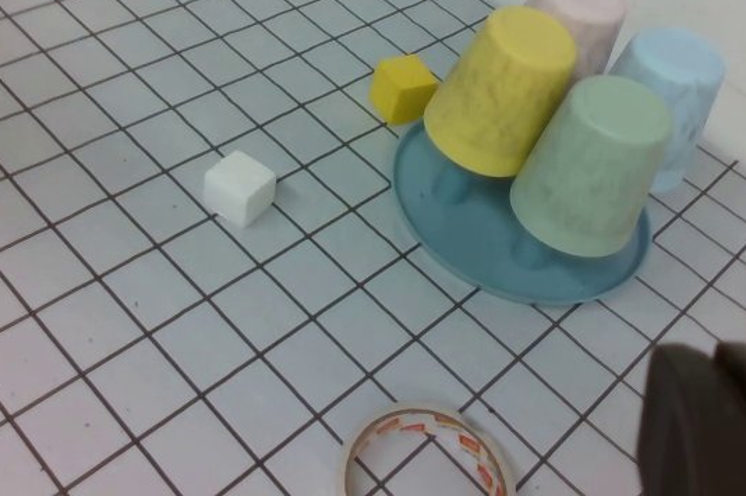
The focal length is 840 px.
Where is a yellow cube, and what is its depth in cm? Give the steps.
Pixel: (403, 88)
Edges: (375, 107), (427, 69)
Size in the image = sqrt((427 - 375)**2 + (107 - 69)**2) = 64 px
Actual size ~ 4.7 cm
Distance from the camera = focal length * actual size / size in the image = 840 * 4.7 / 64 = 61.7 cm
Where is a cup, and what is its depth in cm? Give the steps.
Pixel: (579, 190)
Edges: (553, 247), (636, 83)
Size in the image = sqrt((636 - 553)**2 + (247 - 83)**2) = 184 px
Actual size ~ 10.3 cm
Distance from the camera = focal length * actual size / size in the image = 840 * 10.3 / 184 = 47.0 cm
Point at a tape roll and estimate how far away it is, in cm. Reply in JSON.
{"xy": [480, 457], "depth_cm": 43.9}
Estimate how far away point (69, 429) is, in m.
0.418
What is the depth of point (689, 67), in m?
0.490
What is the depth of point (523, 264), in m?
0.540
